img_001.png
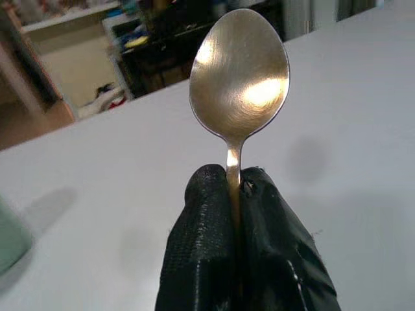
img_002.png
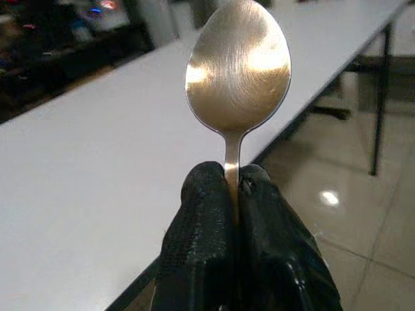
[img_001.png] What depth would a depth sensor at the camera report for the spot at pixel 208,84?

Approximately 4.6 inches.

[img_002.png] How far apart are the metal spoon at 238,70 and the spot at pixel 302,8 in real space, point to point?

Roughly 38.9 inches in a straight line.

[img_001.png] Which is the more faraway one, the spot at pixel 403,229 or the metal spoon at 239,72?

The spot at pixel 403,229, by depth.

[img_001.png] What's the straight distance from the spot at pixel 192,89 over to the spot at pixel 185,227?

Close to 2.8 inches.

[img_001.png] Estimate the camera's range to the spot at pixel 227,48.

4.5 inches, roughly.

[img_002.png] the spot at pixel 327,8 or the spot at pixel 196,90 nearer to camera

Closer: the spot at pixel 196,90

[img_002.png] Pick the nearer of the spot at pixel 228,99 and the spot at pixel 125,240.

It looks like the spot at pixel 228,99 is nearer.

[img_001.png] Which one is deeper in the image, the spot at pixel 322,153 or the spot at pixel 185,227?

The spot at pixel 322,153 sits farther back.

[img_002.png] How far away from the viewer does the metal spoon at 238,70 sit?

The depth is 4.4 inches.

